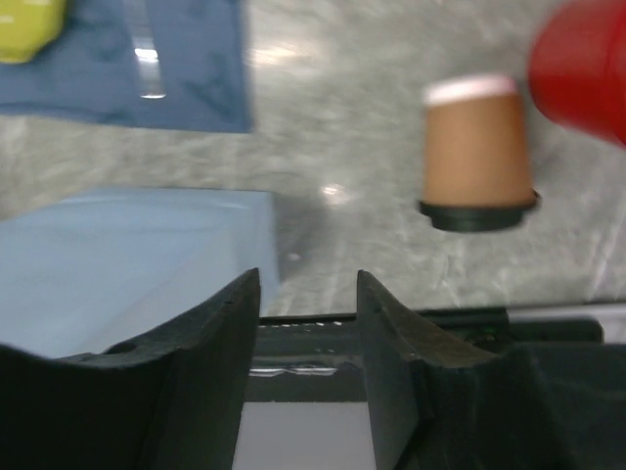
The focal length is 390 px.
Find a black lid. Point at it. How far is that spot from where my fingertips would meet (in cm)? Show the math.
Where the fingertips would meet: at (306, 280), depth ~ 14.9 cm
Black lid: at (446, 217), depth ~ 27.6 cm
Ahead = object depth - fingertip depth = 27.6 - 14.9 = 12.7 cm
Right of the fingertips ~ 9.6 cm
Down from the fingertips ~ -2.9 cm
Total distance = sqrt(ahead**2 + right**2 + down**2) = sqrt(12.7**2 + 9.6**2 + (-2.9)**2) = 16.2 cm
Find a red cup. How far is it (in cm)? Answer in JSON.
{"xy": [577, 73], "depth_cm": 21.0}
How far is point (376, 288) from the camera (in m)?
0.12
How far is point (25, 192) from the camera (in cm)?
45.9
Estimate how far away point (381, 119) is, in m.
0.34
